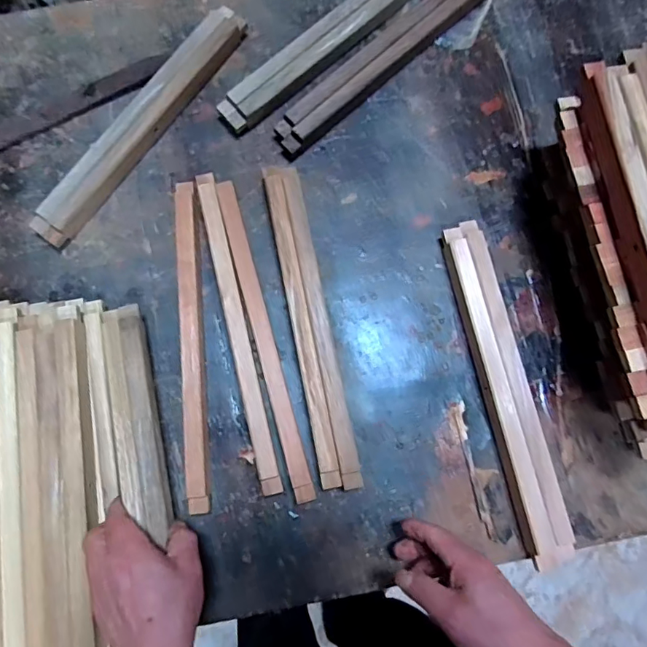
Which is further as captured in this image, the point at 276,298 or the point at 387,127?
the point at 387,127

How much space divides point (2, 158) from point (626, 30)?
80.6 cm

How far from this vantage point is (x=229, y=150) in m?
0.59

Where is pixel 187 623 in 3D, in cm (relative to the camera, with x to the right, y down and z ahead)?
(-10.6, 23.4, 37.0)

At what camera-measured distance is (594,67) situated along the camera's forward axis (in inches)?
18.44

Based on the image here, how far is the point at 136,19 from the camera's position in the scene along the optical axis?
2.058 feet

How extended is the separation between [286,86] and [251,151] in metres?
0.09

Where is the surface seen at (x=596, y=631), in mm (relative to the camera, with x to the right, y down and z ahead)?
(634, 718, 1151)

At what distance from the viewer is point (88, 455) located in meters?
0.46

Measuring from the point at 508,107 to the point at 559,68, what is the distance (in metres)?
0.09

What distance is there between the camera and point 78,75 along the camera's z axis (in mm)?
610

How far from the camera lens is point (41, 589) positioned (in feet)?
1.39

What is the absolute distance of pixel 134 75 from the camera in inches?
23.48

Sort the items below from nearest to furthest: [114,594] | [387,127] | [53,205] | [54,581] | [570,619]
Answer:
[114,594]
[54,581]
[53,205]
[387,127]
[570,619]

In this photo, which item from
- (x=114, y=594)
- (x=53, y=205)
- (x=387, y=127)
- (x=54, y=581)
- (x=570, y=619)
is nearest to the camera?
(x=114, y=594)

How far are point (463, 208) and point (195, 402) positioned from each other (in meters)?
0.38

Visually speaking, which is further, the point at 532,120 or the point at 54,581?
the point at 532,120

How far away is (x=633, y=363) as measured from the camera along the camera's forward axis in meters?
0.44

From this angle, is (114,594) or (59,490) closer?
(114,594)

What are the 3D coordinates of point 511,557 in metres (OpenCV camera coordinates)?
(0.191, 0.238, 0.500)

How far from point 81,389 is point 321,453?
0.823ft

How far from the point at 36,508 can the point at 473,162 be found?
0.60 meters

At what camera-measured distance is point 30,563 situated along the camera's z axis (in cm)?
42.6
